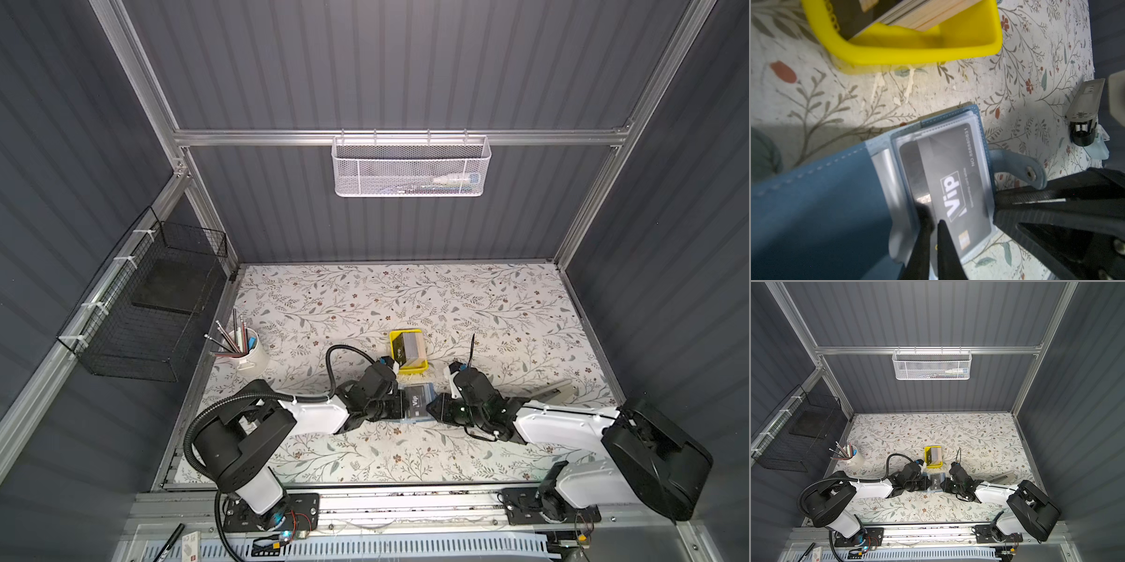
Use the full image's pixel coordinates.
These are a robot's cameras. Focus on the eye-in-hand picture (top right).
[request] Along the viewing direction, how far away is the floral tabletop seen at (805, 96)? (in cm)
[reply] 6.9
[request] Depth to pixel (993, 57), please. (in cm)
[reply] 15.8
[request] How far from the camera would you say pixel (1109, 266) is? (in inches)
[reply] 3.3
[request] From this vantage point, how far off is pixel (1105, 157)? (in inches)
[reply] 13.5
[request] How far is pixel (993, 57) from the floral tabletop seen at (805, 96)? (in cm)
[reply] 15.6
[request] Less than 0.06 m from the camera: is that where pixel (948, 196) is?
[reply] no
